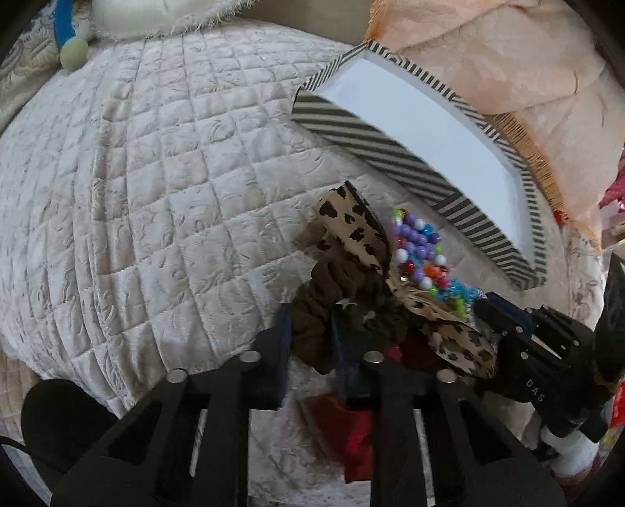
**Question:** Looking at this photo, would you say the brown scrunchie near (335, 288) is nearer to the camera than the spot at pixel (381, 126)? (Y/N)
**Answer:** Y

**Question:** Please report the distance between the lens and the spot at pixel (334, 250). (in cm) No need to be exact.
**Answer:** 14cm

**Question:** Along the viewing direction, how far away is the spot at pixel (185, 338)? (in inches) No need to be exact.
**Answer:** 4in

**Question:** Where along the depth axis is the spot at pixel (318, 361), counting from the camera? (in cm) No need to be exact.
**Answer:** 11cm

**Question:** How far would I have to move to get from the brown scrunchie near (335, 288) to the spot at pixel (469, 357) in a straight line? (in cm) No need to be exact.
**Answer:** 10cm

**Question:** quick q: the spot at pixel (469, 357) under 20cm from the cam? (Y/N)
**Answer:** Y

